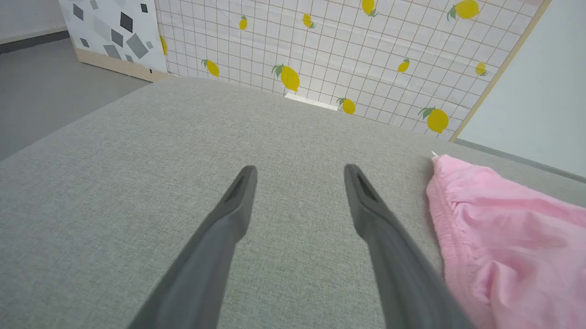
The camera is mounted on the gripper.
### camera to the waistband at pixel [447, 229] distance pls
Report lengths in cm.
Roughly 20.0 cm.

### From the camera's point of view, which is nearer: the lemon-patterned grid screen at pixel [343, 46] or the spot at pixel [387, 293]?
The nearer one is the spot at pixel [387, 293].

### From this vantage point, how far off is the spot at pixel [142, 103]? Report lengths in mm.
I'd estimate 320 mm.

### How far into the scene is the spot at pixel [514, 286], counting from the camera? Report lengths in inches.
Close to 5.8 in.

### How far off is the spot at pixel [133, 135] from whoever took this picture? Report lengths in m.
0.259 m, roughly.

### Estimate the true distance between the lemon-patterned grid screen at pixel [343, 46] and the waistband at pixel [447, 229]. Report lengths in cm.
I'd say 71.8 cm.

